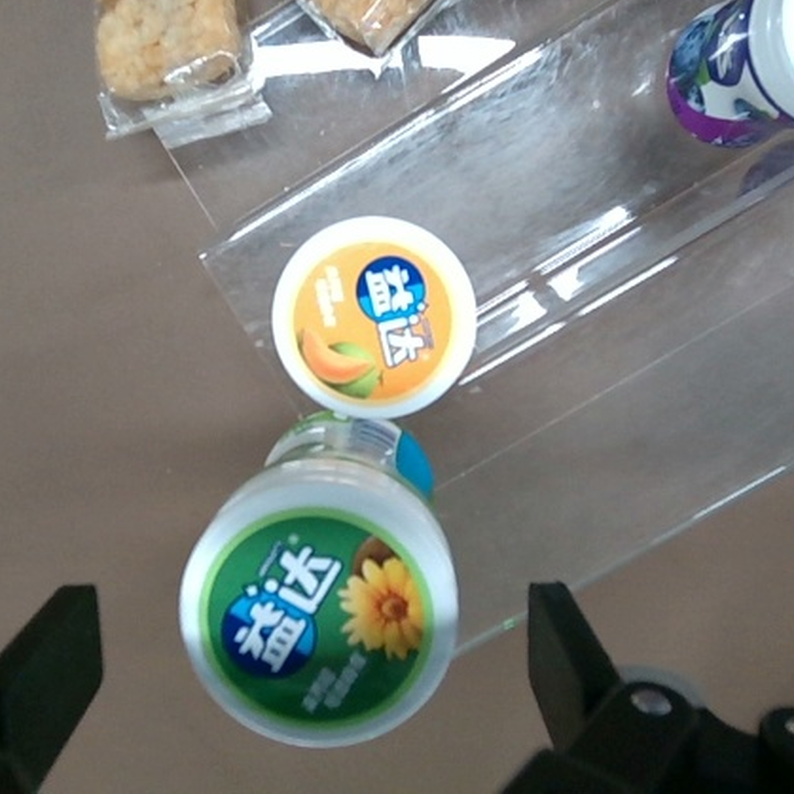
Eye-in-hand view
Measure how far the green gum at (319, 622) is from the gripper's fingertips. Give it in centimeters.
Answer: 1.3 centimeters
